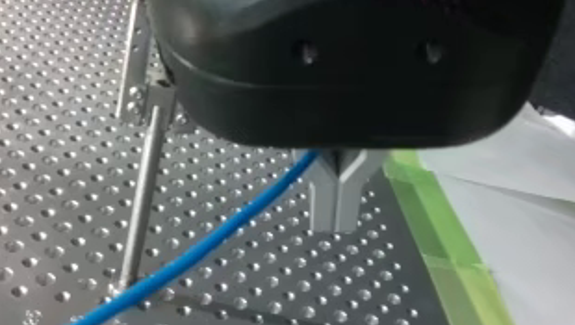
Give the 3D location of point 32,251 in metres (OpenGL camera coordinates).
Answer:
(-0.134, -0.047, -0.297)

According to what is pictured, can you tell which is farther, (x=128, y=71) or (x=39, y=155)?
(x=39, y=155)

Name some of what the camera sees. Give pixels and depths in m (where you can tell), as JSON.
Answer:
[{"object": "blue cable", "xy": [171, 273]}, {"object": "plain thin post", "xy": [141, 194], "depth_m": 0.257}]

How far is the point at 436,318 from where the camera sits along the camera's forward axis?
345 millimetres

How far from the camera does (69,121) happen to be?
0.405m

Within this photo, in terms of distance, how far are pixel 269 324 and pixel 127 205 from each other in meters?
0.120

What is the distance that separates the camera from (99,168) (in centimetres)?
37.1

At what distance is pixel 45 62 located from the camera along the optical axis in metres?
0.466

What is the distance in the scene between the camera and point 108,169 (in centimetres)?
37.4

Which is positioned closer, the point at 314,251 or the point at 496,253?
the point at 314,251

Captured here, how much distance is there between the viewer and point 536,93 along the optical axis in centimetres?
82.9

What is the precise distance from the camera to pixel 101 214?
335 mm

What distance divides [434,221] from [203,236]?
190 millimetres

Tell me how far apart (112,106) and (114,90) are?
2.8 centimetres

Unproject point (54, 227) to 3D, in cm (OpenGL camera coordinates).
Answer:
(-13.0, -3.6, -31.7)

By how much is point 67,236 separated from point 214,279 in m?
0.084

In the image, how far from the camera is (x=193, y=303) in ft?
0.984
